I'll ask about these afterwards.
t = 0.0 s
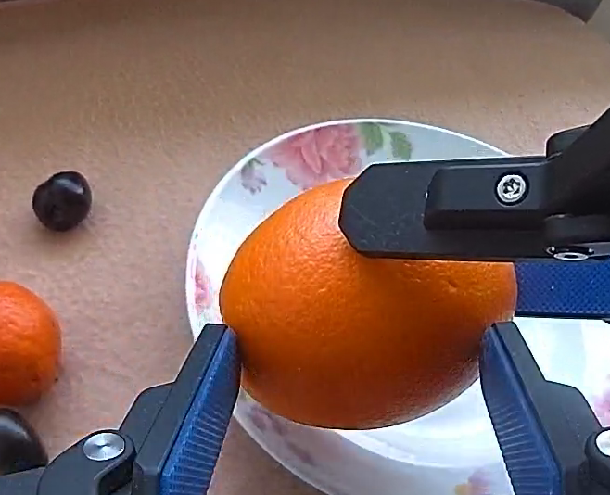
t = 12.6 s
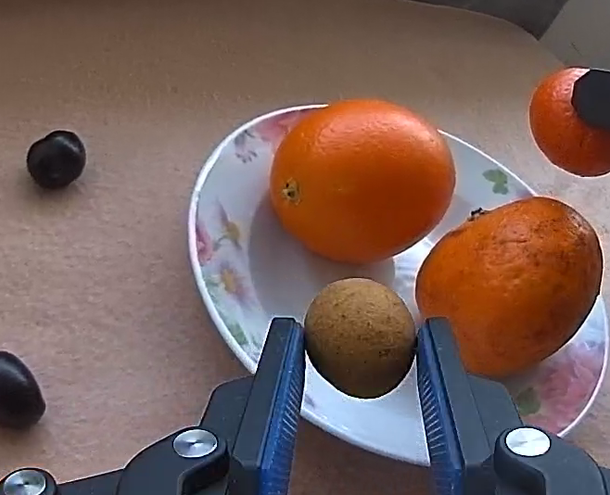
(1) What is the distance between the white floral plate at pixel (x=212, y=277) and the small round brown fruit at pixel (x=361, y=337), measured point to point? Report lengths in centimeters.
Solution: 7.8
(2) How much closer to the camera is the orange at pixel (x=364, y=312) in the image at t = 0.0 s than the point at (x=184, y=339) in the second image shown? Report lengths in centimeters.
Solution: 8.4
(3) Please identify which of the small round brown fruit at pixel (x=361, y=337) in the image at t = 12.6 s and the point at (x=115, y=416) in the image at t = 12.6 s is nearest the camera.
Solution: small round brown fruit at pixel (x=361, y=337) in the image at t = 12.6 s
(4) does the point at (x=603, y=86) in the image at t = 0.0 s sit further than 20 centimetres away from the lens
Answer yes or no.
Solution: yes
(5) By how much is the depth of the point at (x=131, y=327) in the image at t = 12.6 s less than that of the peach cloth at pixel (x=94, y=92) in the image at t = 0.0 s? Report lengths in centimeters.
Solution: 7.6
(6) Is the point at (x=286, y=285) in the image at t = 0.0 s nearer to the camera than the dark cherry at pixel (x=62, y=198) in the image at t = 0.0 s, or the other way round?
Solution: point at (x=286, y=285) in the image at t = 0.0 s
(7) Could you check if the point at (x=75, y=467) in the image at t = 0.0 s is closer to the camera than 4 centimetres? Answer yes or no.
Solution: no
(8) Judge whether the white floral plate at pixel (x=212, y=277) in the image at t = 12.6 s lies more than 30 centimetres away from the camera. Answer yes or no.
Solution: no
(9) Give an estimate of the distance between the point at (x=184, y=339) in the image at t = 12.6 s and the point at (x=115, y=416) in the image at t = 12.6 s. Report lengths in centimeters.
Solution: 4.0
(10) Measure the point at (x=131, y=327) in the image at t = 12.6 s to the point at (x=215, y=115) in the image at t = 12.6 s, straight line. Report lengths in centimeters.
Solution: 13.0
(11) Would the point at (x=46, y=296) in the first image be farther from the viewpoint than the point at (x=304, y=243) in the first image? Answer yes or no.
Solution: yes
